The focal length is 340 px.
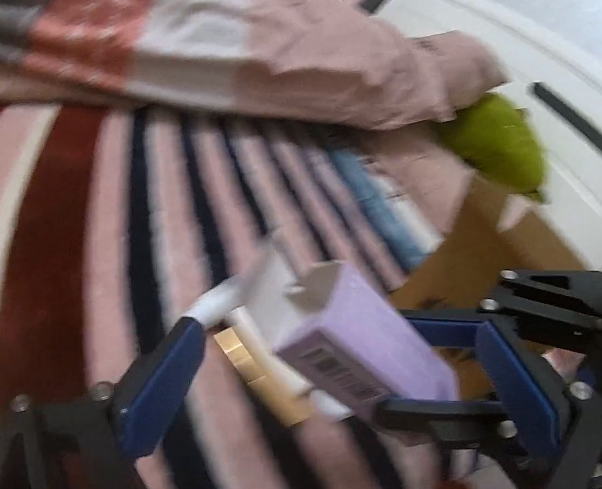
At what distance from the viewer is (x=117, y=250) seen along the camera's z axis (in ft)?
0.839

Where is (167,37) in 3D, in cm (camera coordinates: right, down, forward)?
(-19.1, -27.4, 37.3)

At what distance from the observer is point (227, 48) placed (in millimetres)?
419

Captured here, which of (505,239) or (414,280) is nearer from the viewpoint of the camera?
(505,239)

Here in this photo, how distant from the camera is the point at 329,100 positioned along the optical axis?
551 millimetres

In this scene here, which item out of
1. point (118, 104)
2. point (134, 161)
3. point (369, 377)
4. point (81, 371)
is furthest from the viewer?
point (118, 104)

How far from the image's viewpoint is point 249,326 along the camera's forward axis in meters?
0.258

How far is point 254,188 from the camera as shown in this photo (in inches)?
16.72

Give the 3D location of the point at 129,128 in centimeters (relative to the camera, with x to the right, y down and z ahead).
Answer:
(-22.6, -14.4, 38.1)

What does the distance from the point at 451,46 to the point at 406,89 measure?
0.630 ft

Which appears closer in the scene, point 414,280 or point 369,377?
point 369,377

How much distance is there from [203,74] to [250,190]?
18.6cm

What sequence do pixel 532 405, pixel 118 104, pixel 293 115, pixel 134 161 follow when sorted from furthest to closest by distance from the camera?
pixel 293 115 > pixel 118 104 > pixel 134 161 > pixel 532 405

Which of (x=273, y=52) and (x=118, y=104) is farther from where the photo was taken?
(x=273, y=52)

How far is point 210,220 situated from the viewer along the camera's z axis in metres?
0.342

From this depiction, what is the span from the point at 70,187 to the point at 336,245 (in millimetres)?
311

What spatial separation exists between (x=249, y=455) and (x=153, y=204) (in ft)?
0.798

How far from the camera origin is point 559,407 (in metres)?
0.057

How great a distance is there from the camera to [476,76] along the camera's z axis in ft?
2.088

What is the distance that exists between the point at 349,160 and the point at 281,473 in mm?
557

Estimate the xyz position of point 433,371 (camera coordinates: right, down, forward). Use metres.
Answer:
(0.056, 0.056, 0.132)

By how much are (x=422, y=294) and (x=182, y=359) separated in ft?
0.971

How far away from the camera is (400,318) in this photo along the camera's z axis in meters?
0.134
